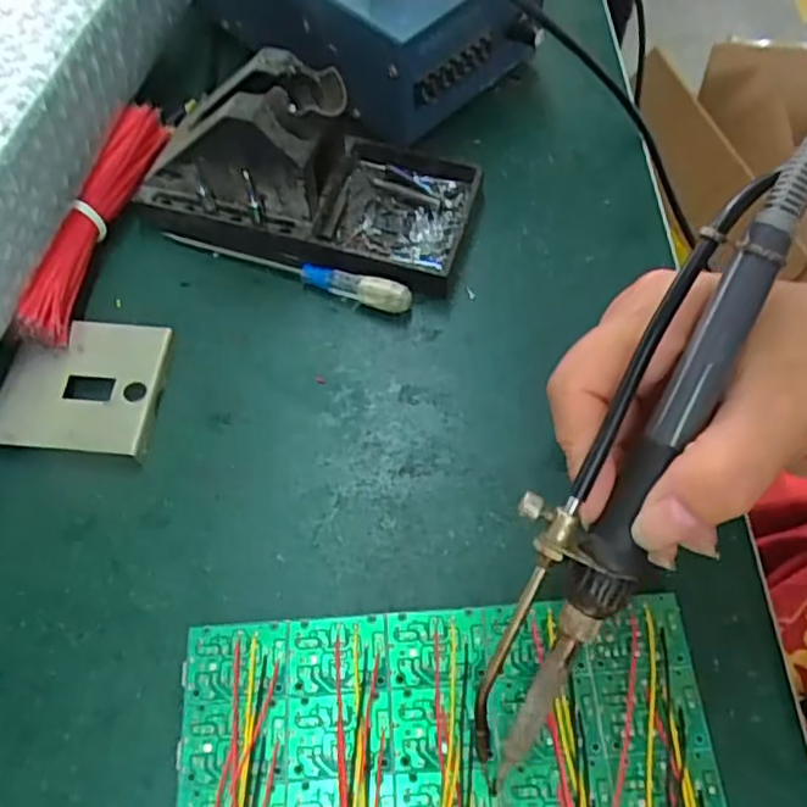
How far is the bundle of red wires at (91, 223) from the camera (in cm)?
34.5
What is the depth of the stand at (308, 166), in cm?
34.3
